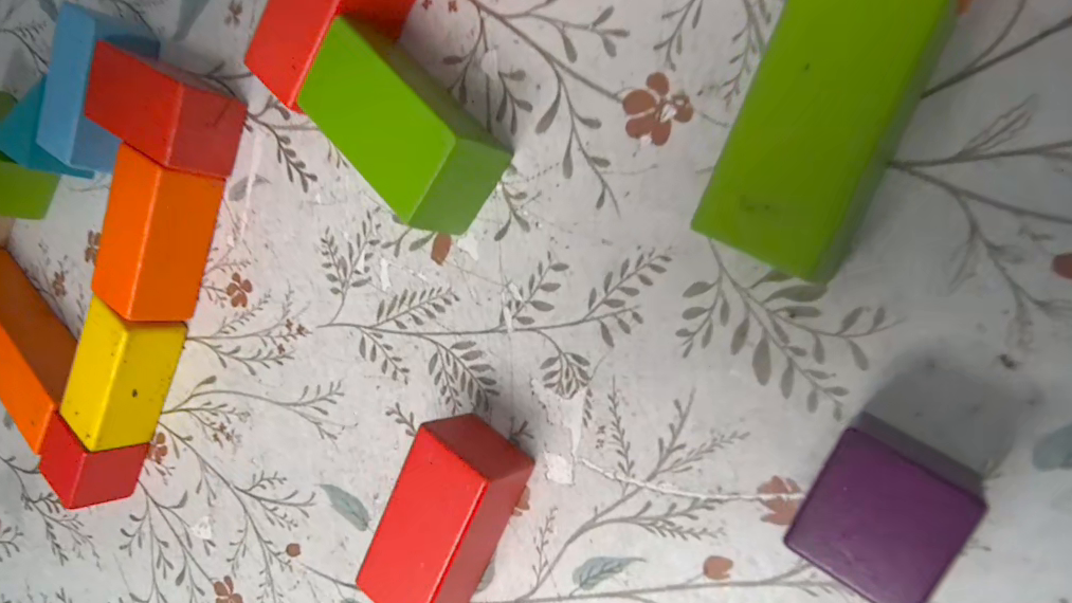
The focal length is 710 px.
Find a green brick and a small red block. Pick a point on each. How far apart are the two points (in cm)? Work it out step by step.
Green brick: pixel (391, 117), depth ≈ 20.7 cm
Small red block: pixel (461, 479), depth ≈ 20.5 cm
Offset in the image plane ≈ 10.0 cm
Depth offset = 20.7 − 20.5 = 0.2 cm
Total distance = √(offset in the image plane² + depth offset²) = √(10.0² + 0.2²) = 10.0 cm
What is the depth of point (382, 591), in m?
0.22
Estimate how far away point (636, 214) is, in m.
0.20
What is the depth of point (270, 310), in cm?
28.1
